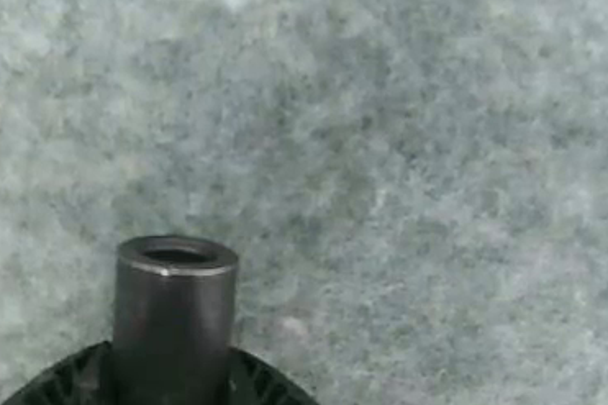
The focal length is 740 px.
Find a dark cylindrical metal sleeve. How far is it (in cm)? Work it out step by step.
Position in the image: (174, 289)
Edges: (111, 356), (227, 363)
Apparent span = √((227 - 111)² + (363 - 356)²) = 116 px
Actual span ≈ 1.8 cm
Distance from the camera = focal length × actual span / apparent span = 740 × 1.8 / 116 = 11.5 cm
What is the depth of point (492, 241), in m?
0.13
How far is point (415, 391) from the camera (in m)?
0.14
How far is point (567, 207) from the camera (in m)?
0.13
